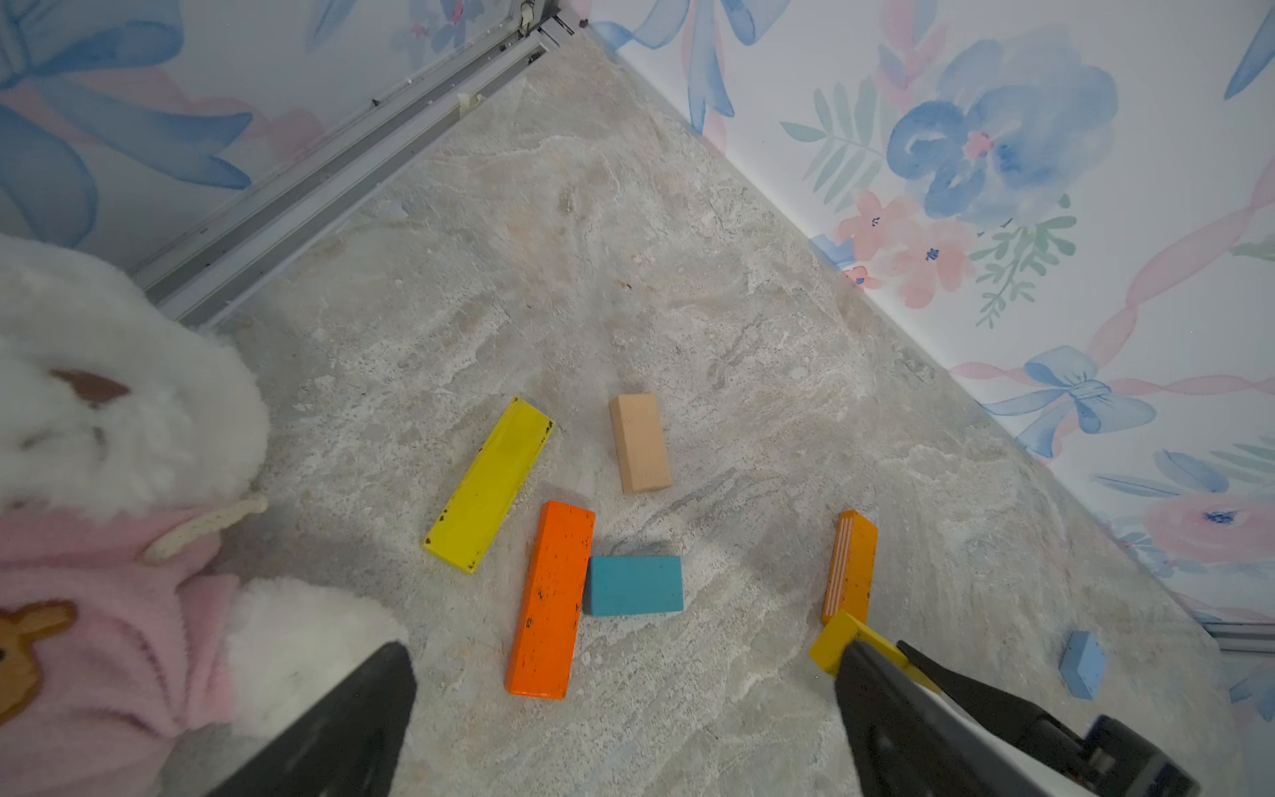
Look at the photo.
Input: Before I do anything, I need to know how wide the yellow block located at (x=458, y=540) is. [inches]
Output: 1.1 inches
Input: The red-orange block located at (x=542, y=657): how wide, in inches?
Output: 1.2 inches
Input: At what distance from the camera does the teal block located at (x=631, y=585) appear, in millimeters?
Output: 255 millimeters
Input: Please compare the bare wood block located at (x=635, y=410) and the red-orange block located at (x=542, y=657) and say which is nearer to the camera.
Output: the red-orange block
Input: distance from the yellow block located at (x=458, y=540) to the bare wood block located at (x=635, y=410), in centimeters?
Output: 12.6 centimeters
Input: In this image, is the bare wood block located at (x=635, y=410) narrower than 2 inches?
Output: yes
